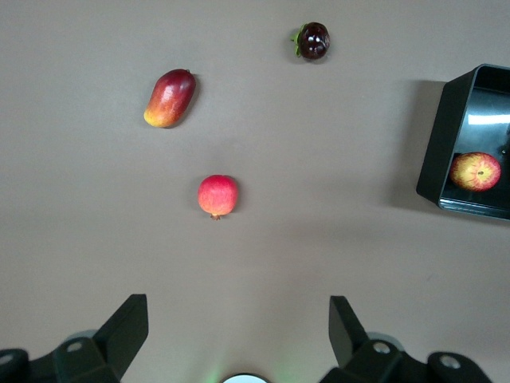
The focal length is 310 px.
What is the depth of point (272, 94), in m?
0.600
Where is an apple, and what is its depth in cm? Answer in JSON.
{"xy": [475, 171], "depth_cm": 54.8}
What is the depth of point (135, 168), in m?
0.636
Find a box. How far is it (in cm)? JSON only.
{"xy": [472, 123], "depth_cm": 59.7}
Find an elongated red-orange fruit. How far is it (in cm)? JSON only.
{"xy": [174, 88], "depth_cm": 55.1}
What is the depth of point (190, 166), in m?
0.631
